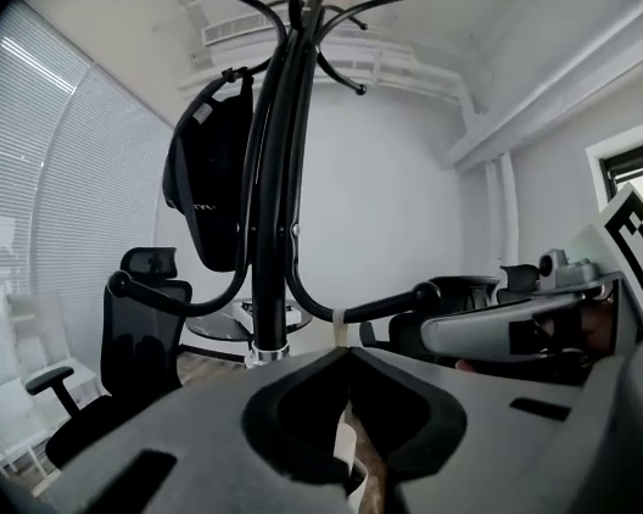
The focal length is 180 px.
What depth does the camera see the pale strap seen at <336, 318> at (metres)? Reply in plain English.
From the lens, the pale strap seen at <336, 318> is about 0.14 metres away.

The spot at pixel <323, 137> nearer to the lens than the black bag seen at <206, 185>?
no

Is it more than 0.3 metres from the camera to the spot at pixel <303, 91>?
no

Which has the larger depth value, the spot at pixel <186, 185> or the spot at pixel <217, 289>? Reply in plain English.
Of the spot at pixel <186, 185> and the spot at pixel <217, 289>, the one sitting further away is the spot at pixel <217, 289>.

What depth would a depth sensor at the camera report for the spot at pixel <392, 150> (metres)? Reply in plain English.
The distance from the camera to the spot at pixel <392, 150> is 1.50 metres.

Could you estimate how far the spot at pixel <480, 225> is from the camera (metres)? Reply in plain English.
The spot at pixel <480, 225> has a depth from the camera of 1.40 metres.

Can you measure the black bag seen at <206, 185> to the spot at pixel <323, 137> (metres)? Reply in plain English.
From the black bag seen at <206, 185> to the spot at pixel <323, 137> it is 1.73 metres.

